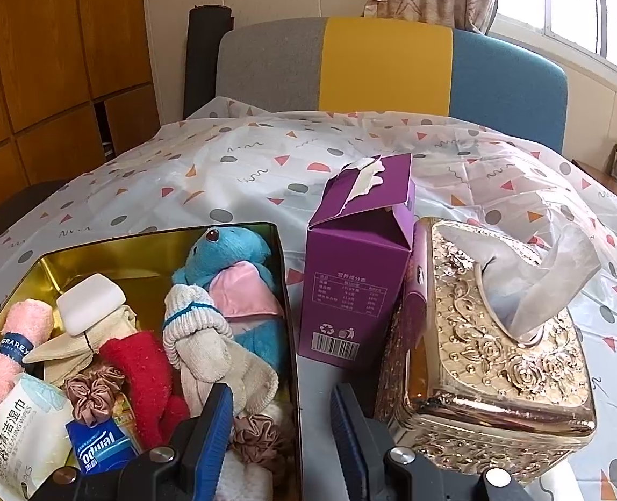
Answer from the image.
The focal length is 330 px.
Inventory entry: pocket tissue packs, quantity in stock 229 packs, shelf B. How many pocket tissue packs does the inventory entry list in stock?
The entry lists 229 packs in stock.
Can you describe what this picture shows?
A black and blue gripper faces a patterned covering holding an open box of soft items and small packets, a purple carton and a gold tissue box, with a grey, yellow and blue headboard behind.
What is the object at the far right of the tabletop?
It is an ornate gold tissue box with a white tissue sticking out of the top.
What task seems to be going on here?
The gripper seems to be sorting or picking up small household items kept in an open box.
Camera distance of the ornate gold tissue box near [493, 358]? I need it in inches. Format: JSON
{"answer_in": 5.1}
